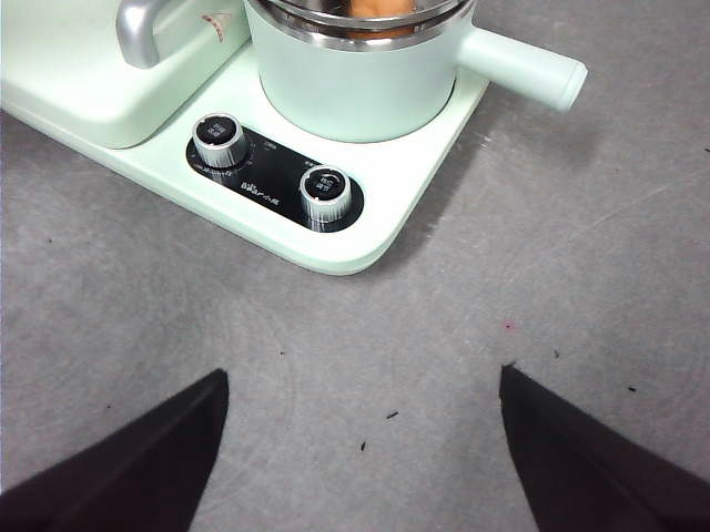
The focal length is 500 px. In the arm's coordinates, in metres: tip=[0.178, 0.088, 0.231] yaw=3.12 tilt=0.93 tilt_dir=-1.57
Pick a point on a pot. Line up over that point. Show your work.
Pot: pixel (351, 78)
Going straight down, the gripper lands at: (369, 498)
Error right in the picture ≈ -0.013 m
Error up in the picture ≈ 0.224 m
Picture right, in the arm's axes = (cos(yaw), sin(yaw)) = (cos(3.12), sin(3.12)) = (-1.000, 0.022)
Picture up, in the arm's axes = (-sin(yaw), cos(yaw)) = (-0.022, -1.000)
Move = error right * picture right + error up * picture up = -0.013 * (-1.000, 0.022) + 0.224 * (-0.022, -1.000) = (0.008, -0.224) m
Goal = tip + move = (0.178, 0.088) + (0.008, -0.224) = (0.186, -0.136) m
Distance to move = sqrt(0.008^2 + (-0.224)^2) = 0.224 m
Lined up to begin with (within 0.02 m)? 0.224 >= 0.02, so no
